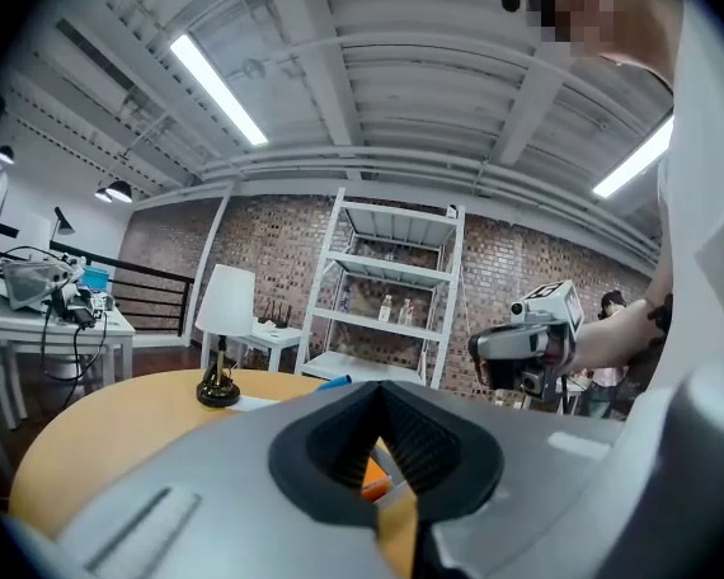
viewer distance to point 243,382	2 ft.
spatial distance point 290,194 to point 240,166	3 ft.
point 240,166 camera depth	7 ft.
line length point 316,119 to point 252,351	8 ft.
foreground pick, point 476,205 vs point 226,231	Point 476,205.
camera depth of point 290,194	7 ft.
